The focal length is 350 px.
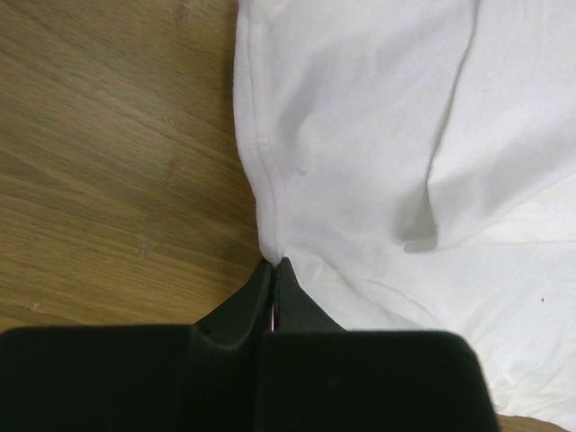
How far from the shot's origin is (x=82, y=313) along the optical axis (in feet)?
0.582

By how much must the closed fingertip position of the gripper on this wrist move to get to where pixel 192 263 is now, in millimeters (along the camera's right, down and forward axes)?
(-42, 2, 23)

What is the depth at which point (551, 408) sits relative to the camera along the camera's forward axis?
0.903ft

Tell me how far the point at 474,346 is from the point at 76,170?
0.243 meters

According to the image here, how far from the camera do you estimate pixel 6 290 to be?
0.165m

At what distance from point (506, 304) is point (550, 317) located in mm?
40

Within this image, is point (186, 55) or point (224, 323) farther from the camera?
point (186, 55)

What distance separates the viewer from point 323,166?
0.498 feet

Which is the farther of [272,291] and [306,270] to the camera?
[306,270]

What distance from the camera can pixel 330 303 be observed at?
0.628ft

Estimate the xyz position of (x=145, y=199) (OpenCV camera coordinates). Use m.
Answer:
(-0.063, -0.009, 0.153)

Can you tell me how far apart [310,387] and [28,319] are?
0.199 m

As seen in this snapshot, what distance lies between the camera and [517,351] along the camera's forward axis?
0.764 feet

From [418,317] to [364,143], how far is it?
113 millimetres

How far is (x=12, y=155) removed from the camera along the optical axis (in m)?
0.136

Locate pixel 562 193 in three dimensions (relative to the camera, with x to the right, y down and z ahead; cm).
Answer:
(13.6, -1.4, 17.5)

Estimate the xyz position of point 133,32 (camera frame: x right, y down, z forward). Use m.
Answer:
(-0.055, -0.066, 0.122)

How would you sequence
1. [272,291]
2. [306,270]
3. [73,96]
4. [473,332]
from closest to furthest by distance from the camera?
[272,291] → [73,96] → [306,270] → [473,332]

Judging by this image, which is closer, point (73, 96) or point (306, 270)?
point (73, 96)

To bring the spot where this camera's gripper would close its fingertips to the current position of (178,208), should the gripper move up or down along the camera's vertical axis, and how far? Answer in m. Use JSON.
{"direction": "up", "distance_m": 0.024}

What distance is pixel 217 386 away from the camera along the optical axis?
0.047 metres

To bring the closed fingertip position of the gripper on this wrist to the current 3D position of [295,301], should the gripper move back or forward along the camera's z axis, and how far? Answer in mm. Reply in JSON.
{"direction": "back", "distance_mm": 54}

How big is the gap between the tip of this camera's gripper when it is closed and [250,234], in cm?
2.7

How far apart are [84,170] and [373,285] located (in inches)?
5.79

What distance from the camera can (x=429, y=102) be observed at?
14.5 centimetres

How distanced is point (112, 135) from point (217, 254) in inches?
2.74

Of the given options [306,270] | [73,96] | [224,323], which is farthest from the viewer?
[306,270]
